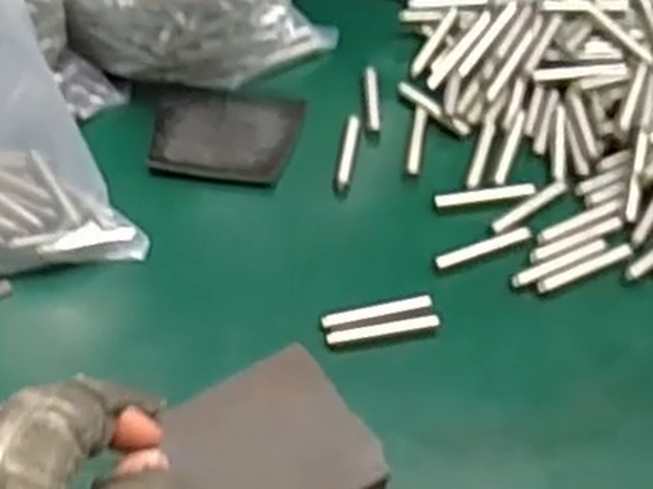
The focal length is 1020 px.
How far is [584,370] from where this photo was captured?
440mm

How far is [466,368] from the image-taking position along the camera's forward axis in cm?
44.2

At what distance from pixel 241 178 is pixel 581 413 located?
0.659ft

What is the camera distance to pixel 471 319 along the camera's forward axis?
459mm

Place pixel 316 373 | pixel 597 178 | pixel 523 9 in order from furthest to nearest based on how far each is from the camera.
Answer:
pixel 523 9, pixel 597 178, pixel 316 373

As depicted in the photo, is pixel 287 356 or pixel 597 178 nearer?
pixel 287 356

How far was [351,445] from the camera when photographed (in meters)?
0.386

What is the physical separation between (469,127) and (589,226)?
8.5cm

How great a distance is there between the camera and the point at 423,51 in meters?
0.581

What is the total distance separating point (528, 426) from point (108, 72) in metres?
0.297

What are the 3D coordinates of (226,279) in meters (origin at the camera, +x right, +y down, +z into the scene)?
(-0.048, 0.017, 0.477)

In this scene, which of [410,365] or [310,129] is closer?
[410,365]

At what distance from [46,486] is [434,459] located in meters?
0.181

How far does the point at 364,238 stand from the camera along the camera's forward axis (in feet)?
1.616

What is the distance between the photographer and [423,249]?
1.596 feet

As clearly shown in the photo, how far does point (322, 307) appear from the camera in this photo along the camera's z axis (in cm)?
46.6

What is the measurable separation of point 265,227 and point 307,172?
0.041m

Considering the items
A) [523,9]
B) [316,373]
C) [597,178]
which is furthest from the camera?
[523,9]

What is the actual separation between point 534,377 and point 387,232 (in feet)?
0.333

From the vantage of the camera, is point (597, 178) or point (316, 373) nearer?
point (316, 373)

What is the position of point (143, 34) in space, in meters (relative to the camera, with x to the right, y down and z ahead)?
(-0.094, -0.108, 0.520)

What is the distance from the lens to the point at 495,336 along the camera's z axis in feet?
1.488

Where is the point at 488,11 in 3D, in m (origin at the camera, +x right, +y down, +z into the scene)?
(0.088, -0.129, 0.584)
